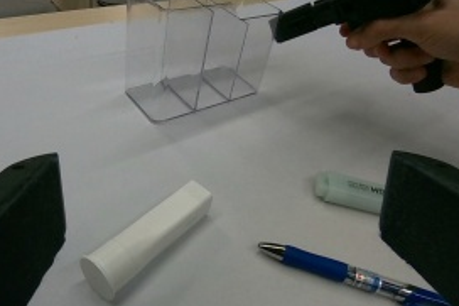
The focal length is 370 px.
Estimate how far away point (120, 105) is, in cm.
33.2
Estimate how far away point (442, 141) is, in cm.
36.3
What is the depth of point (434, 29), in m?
0.268
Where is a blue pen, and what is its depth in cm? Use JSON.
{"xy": [361, 278], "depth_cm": 22.0}
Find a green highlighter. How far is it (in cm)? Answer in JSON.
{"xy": [346, 191], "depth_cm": 26.9}
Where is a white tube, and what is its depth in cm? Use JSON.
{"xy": [147, 235], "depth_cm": 20.7}
